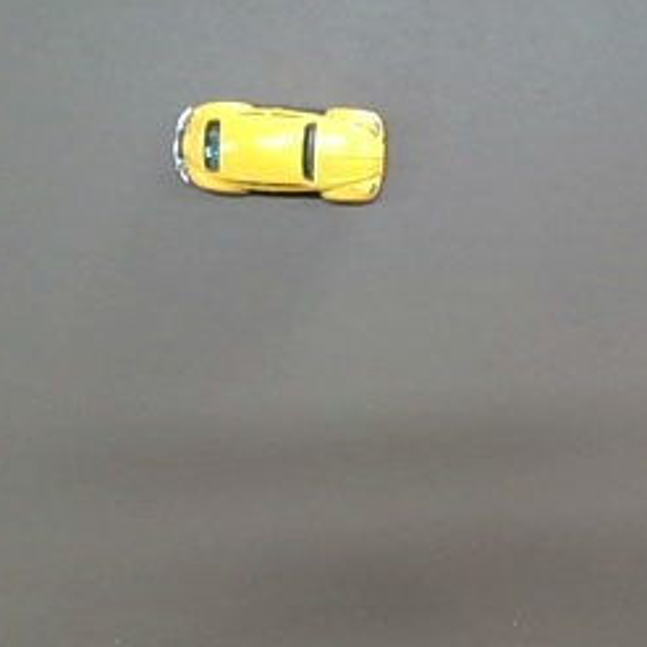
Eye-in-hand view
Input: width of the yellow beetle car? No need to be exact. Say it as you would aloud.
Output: Four centimetres.
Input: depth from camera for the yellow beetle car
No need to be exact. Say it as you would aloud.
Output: Fifty-two centimetres.
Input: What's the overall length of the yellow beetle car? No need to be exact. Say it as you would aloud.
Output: Eleven centimetres.
